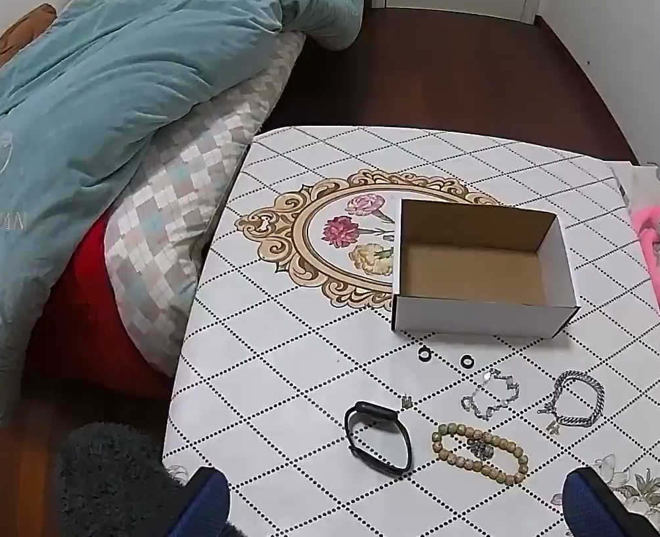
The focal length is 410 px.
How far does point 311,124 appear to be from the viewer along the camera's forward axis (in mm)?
1353

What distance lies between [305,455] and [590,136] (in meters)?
1.544

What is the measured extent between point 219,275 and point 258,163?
0.634 ft

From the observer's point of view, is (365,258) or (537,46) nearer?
(365,258)

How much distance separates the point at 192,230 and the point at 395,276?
0.986 feet

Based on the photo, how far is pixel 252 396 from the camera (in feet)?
1.266

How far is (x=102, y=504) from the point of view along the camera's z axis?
27.0 cm

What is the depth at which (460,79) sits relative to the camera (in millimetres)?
1486

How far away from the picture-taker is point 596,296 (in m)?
0.409

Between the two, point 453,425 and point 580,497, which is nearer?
point 580,497

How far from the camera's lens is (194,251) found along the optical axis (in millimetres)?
527

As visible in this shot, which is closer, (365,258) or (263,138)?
(365,258)

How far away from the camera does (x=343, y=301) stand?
435 millimetres

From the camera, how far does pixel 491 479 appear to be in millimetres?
313

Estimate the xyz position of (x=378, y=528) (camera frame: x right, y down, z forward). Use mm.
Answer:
(37, 226, 301)

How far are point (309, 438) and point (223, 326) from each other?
15.8 cm

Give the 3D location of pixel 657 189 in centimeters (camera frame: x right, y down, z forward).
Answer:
(84.3, -26.4, 81.0)

